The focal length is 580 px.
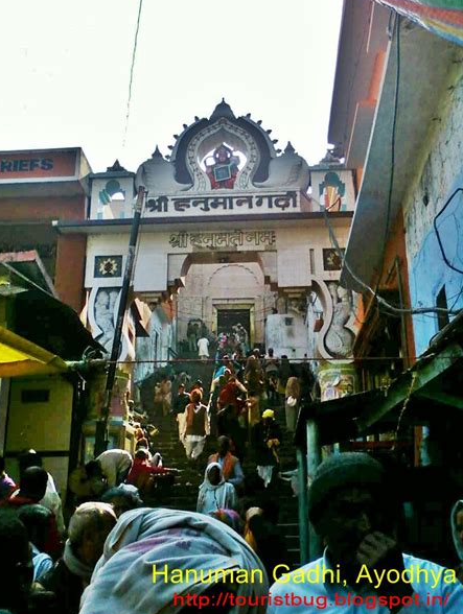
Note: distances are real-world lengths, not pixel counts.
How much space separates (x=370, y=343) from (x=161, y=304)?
8.89 ft

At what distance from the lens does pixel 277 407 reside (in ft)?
22.7

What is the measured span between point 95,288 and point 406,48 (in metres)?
4.36

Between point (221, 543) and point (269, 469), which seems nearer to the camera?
point (221, 543)

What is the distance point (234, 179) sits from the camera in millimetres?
7585

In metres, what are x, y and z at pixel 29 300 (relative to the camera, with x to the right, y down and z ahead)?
(-2.00, -0.07, 5.73)

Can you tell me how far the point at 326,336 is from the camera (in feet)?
21.4

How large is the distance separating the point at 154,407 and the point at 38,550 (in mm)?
3887

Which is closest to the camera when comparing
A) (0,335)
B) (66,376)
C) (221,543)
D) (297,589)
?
(221,543)

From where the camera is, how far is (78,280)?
717cm

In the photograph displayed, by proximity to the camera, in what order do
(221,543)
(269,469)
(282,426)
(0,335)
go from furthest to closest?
(282,426)
(269,469)
(0,335)
(221,543)

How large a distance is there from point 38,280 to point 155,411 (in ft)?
6.37

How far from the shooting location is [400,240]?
6.03m

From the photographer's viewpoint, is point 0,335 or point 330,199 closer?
point 0,335

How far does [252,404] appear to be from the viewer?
6253 millimetres

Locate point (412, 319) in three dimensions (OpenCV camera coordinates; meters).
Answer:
(1.71, 0.11, 5.52)

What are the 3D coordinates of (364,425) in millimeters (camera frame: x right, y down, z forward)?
(986, 881, 4338)

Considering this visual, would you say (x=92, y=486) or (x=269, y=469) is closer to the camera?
(x=92, y=486)

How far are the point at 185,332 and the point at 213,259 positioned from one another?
2.18m

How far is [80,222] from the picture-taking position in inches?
294

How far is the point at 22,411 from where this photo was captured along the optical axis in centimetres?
474

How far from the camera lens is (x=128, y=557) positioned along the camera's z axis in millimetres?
1413

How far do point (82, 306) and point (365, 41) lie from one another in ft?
15.3
